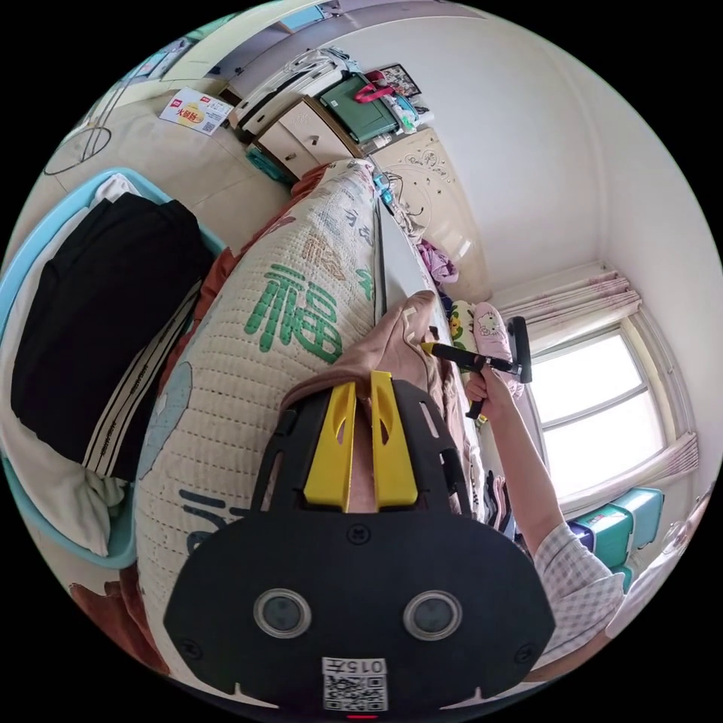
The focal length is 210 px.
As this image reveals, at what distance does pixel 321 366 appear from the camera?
0.590 feet

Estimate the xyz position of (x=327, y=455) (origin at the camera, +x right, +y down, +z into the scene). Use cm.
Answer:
(-1.3, 3.2, 7.5)

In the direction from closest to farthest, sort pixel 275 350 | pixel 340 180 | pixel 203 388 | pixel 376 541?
pixel 376 541
pixel 203 388
pixel 275 350
pixel 340 180

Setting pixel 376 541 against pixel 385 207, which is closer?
pixel 376 541

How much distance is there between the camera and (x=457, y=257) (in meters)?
1.847

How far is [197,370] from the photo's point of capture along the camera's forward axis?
11.4 cm

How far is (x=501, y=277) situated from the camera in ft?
6.669

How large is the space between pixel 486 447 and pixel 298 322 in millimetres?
2081

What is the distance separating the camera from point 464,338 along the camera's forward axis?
5.103 feet

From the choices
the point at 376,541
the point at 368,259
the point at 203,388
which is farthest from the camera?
the point at 368,259

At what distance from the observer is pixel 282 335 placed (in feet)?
0.518

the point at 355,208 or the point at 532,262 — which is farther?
the point at 532,262

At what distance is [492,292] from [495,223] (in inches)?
35.68

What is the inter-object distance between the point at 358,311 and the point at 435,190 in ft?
6.068

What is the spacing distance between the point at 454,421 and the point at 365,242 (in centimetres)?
49.5

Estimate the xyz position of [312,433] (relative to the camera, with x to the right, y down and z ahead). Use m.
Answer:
(-0.021, 0.026, 0.083)

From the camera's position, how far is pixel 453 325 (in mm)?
1643

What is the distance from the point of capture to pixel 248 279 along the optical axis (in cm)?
17.2

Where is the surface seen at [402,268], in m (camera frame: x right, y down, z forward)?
(0.124, -0.318, 0.617)

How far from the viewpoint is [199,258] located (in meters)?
0.261

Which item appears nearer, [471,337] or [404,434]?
[404,434]

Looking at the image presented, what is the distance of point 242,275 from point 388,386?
0.600ft

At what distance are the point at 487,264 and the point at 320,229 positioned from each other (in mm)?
2390
